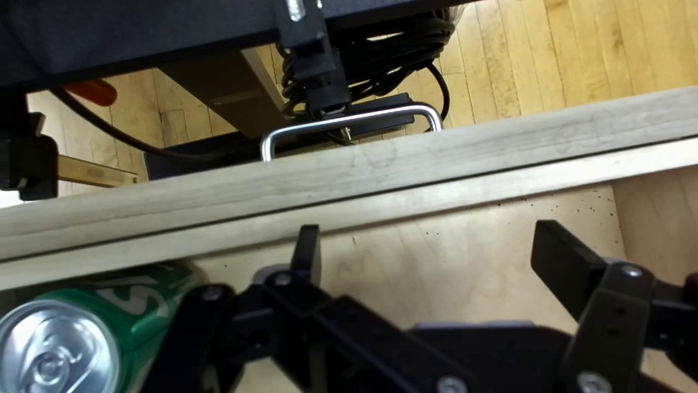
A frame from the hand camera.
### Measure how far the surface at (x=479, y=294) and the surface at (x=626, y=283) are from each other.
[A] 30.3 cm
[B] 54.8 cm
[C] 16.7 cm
C

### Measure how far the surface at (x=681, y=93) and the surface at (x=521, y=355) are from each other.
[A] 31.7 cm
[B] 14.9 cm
B

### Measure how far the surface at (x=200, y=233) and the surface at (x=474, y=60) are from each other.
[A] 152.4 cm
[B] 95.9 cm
B

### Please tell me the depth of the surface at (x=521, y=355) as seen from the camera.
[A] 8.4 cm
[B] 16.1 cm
A

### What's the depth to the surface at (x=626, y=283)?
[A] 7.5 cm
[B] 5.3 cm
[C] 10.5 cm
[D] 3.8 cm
C

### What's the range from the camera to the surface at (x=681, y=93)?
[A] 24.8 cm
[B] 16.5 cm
B

